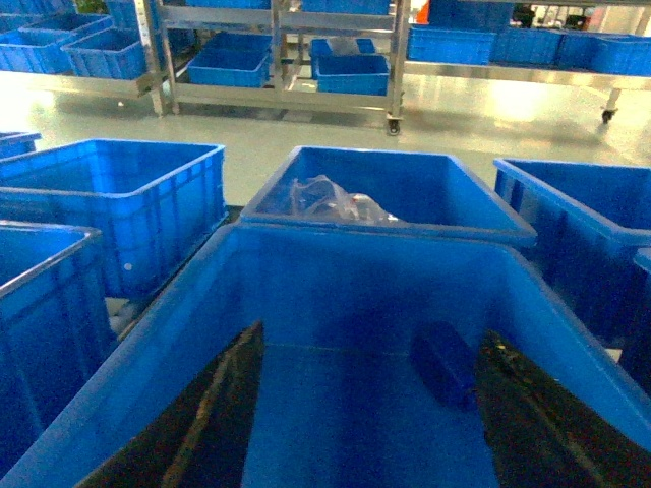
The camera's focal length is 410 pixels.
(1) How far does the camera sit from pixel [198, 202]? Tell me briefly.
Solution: 0.805 meters, roughly.
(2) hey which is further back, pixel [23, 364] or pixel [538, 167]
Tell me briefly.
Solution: Pixel [538, 167], I'd say.
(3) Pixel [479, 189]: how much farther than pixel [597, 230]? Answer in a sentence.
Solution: The gap is 0.151 meters.
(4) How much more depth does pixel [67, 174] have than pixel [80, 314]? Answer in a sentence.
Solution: Pixel [67, 174] is farther by 0.442 meters.
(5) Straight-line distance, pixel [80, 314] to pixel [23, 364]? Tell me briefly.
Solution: 0.076 meters or so.
